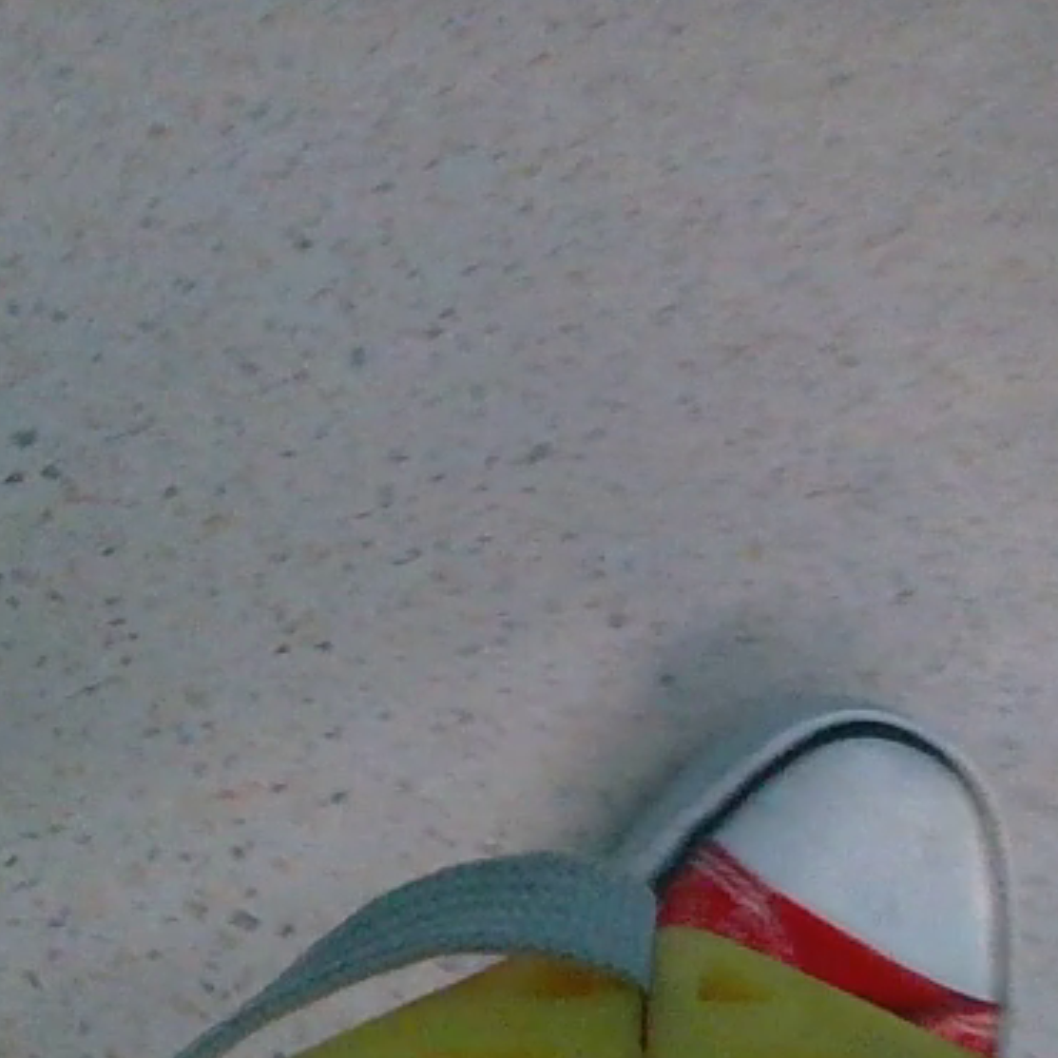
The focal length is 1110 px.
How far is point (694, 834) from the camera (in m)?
0.207
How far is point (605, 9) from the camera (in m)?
0.323
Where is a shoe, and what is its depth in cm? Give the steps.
Pixel: (828, 839)
Endpoints: (676, 779), (1004, 911)
Apparent span = √((1004 - 676)² + (911 - 779)²) = 354 px
Real span ≈ 7.0 cm
Distance from the camera = focal length × real span / apparent span = 1110 × 7.0 / 354 = 21.9 cm
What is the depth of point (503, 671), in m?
0.242
